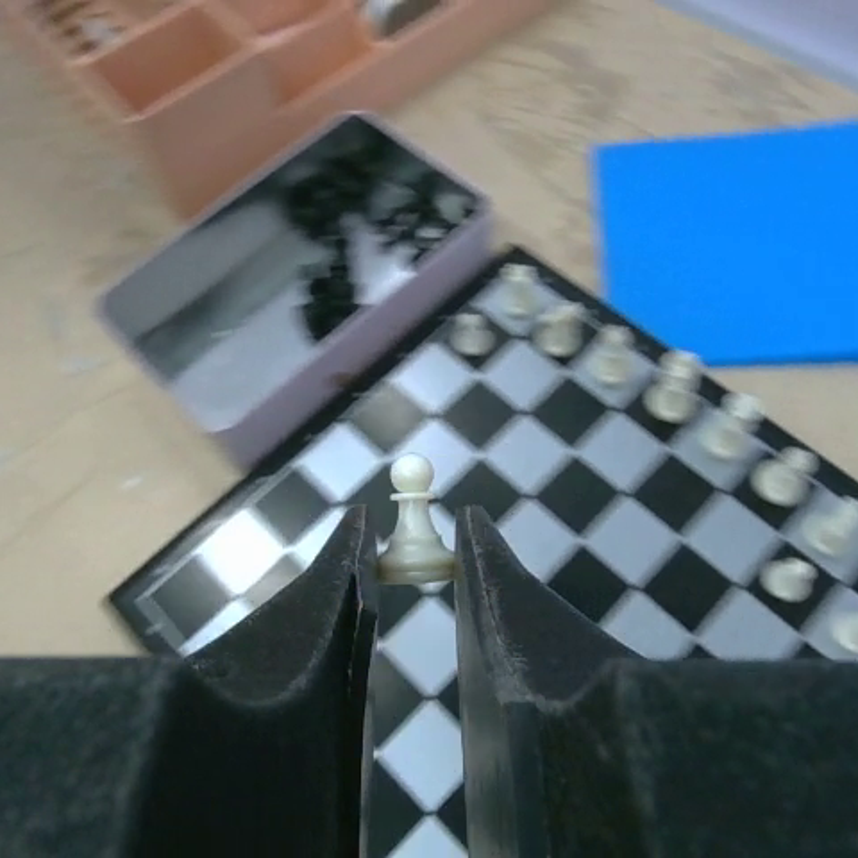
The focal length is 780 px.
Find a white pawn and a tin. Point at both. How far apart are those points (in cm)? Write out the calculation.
White pawn: at (415, 522), depth ≈ 14.3 cm
Tin: at (190, 324), depth ≈ 44.5 cm
Offset across the image ≈ 15.6 cm
Depth offset = 44.5 − 14.3 = 30.2 cm
Straight-line distance = √(offset across the image² + depth offset²) = √(15.6² + 30.2²) = 34.0 cm
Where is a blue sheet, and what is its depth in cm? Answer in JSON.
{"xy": [824, 231], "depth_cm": 42.5}
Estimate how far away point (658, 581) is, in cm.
34.0
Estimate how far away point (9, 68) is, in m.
0.57
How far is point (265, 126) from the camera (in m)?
0.46
